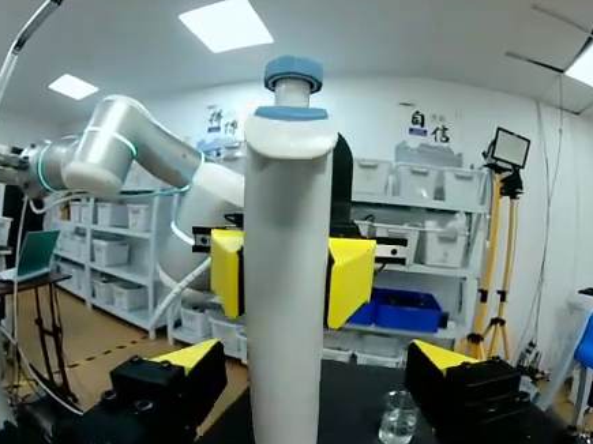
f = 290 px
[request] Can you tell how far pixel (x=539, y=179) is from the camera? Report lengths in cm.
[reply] 187.6 cm.
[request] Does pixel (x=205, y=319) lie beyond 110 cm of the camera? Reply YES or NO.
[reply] YES.
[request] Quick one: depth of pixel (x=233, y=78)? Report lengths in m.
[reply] 2.761 m.
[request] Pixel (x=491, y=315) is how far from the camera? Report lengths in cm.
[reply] 188.7 cm.
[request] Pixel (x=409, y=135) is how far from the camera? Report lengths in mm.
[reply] 2264 mm.
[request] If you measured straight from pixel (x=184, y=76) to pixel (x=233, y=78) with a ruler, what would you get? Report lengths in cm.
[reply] 56.6 cm.
